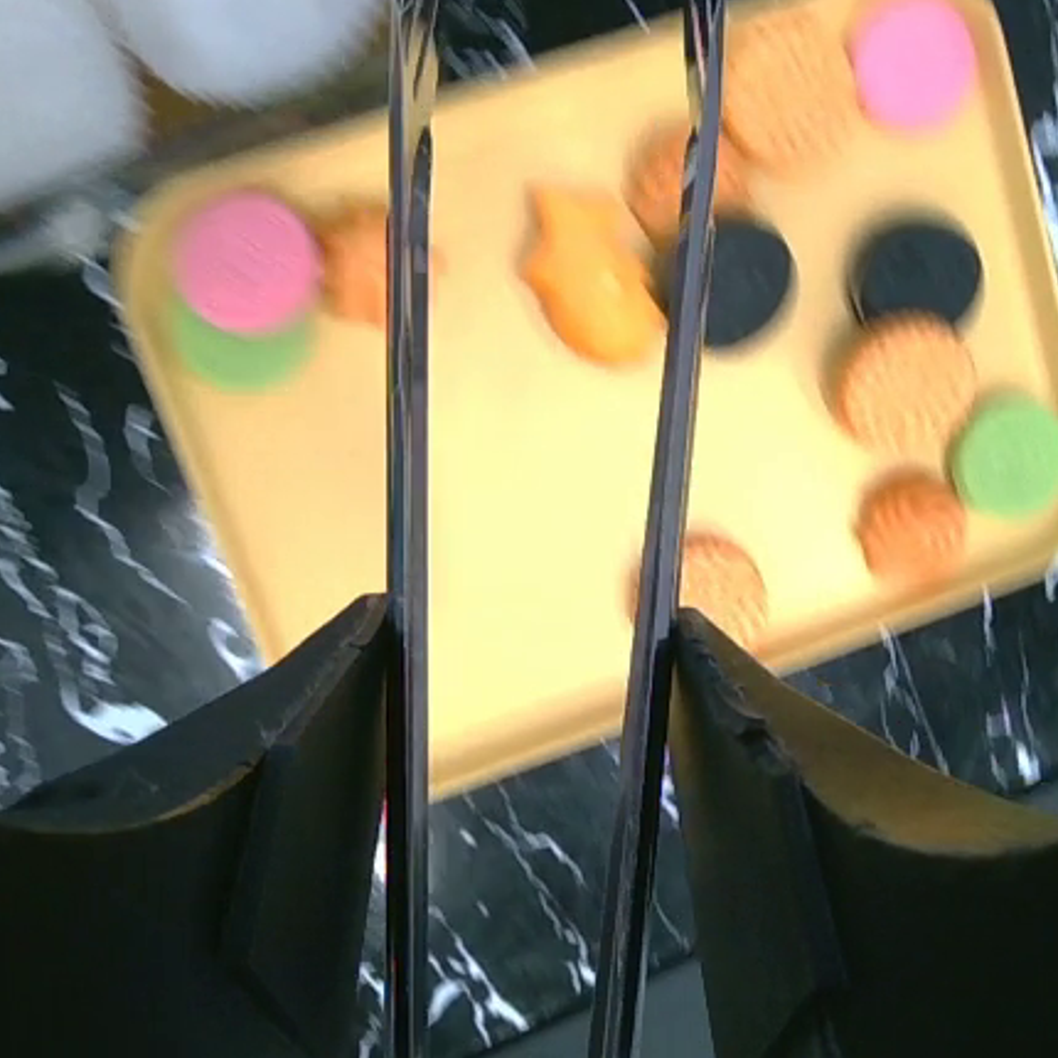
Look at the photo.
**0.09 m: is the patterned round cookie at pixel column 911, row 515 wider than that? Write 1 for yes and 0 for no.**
0

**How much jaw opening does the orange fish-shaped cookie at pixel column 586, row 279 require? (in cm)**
3.6 cm

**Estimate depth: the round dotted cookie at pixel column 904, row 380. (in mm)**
329 mm

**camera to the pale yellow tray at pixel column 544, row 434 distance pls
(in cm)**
33.5 cm

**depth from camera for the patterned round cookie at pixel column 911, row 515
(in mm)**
343 mm

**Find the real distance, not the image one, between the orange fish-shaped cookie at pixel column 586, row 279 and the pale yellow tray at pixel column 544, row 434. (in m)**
0.055 m

